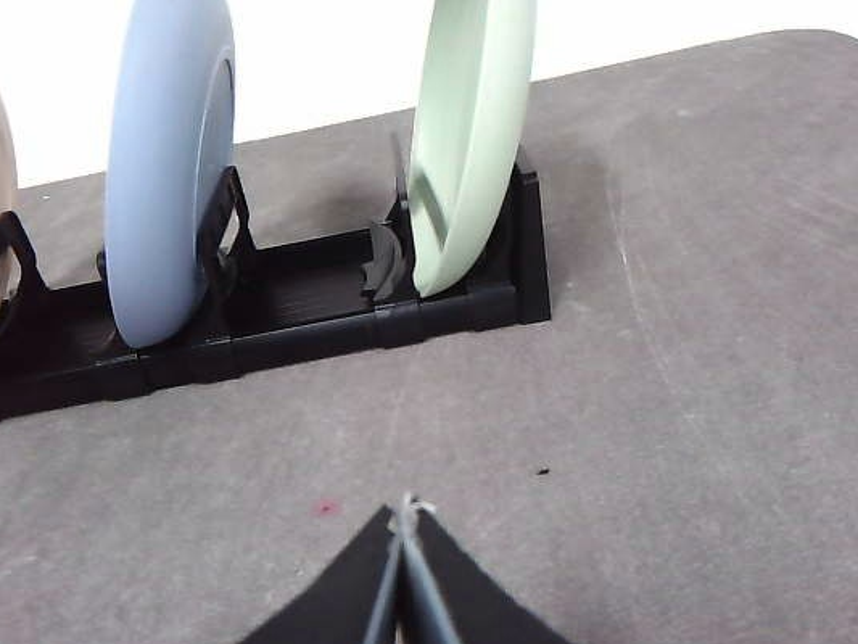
How far to the side of the end effector does the plate at (x=169, y=156) lie, in centimetres? Reply in plain English. Answer: Looks like 9.8 cm left.
Advance the TCP 30 cm along its approach direction: would it remain short of the plate at (x=169, y=156)? Yes or no? Answer: no
on the wrist cam picture how far up or down is the plate at (x=169, y=156) from where the fingers aim
Give it in centimetres. Reply in plain English. Answer: Should be 5.0 cm up.
